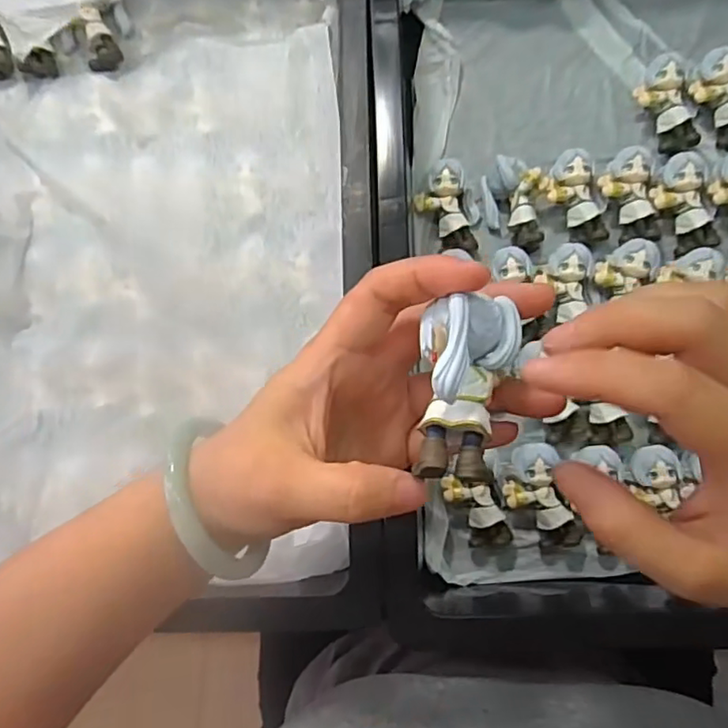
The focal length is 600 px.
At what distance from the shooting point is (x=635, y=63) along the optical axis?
41.9 centimetres

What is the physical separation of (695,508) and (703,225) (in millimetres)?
260

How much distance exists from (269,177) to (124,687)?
518 millimetres

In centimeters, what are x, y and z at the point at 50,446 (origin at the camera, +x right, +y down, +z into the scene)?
(-20.0, 5.3, 38.6)

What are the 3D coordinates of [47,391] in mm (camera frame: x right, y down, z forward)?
(-207, 18, 395)

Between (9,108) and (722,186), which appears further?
(9,108)

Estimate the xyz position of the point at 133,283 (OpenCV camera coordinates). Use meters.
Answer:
(-0.152, -0.053, 0.402)

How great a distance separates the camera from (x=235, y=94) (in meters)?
0.412

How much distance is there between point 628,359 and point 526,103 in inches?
12.66

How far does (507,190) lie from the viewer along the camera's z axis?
0.392 meters

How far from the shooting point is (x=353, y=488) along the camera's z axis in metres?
0.184

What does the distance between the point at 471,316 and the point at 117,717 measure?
0.605 meters

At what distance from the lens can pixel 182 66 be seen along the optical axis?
423 mm

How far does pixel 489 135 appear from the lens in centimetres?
42.2

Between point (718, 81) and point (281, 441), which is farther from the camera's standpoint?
point (718, 81)

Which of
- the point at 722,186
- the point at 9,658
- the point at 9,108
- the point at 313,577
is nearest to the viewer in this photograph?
the point at 9,658

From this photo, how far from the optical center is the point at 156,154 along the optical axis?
417 mm

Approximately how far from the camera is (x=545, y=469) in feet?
1.157

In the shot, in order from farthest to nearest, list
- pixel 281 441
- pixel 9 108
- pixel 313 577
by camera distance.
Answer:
pixel 9 108
pixel 313 577
pixel 281 441

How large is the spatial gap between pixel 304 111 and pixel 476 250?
5.74 inches

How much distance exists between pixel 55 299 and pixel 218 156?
14.5cm

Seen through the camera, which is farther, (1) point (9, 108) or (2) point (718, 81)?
(1) point (9, 108)

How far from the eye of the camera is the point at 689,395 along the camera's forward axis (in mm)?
159
